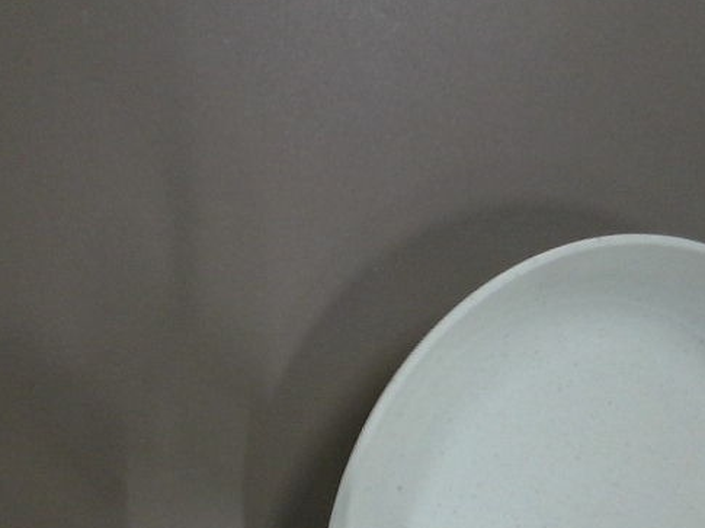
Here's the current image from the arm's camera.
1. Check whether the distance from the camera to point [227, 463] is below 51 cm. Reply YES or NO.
YES.
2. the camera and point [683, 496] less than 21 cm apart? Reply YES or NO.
NO.
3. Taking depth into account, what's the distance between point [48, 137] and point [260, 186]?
About 7.1 cm.
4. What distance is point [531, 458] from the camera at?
About 25.0 cm.
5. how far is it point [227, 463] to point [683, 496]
About 18.1 cm.
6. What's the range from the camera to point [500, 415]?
About 24.7 cm.
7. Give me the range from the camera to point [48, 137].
About 21.5 cm.
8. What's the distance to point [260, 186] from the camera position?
About 23.9 cm.
